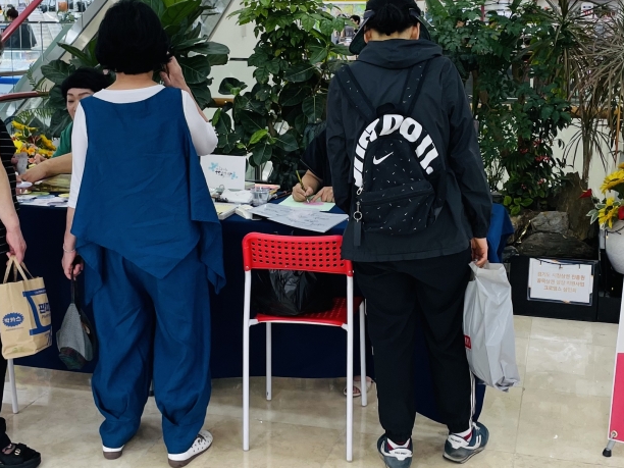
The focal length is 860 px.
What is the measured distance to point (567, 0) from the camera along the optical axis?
4340mm

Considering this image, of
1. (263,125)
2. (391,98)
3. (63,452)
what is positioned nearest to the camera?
(391,98)

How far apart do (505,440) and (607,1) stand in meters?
2.46

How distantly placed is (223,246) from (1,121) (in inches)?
36.8

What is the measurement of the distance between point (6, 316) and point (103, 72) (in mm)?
1286

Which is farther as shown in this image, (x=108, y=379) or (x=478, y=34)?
(x=478, y=34)

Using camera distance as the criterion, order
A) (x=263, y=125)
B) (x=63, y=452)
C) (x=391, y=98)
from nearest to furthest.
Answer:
(x=391, y=98) → (x=63, y=452) → (x=263, y=125)

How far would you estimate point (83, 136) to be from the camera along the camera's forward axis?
2.80 m

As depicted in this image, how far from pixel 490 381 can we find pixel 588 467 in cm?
53

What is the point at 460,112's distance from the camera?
265 centimetres

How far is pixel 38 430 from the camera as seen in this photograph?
3.32 meters

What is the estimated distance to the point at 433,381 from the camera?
9.81 ft

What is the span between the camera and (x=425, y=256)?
2672 millimetres

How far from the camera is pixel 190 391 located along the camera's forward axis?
2978 mm

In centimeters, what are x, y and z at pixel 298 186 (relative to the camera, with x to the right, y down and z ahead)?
(-5, -19, 332)

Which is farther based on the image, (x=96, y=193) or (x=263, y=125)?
(x=263, y=125)

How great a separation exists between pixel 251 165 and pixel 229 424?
1.37 m

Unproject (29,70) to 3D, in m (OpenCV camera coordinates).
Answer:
(-2.05, -1.19, 6.20)

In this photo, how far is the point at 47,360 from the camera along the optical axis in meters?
3.79

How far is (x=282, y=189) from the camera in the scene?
386cm

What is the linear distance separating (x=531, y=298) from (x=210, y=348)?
197 cm

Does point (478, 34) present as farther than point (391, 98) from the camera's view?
Yes

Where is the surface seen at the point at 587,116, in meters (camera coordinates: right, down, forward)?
(1.44, -0.61, 4.45)
